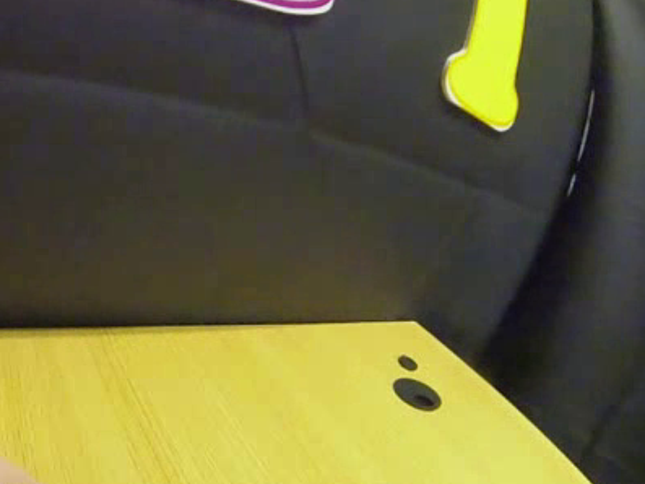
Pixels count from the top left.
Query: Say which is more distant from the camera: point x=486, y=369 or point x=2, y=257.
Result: point x=486, y=369
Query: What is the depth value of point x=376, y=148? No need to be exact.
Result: 18 inches
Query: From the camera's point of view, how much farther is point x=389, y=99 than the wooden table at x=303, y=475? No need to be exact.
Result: 3 inches
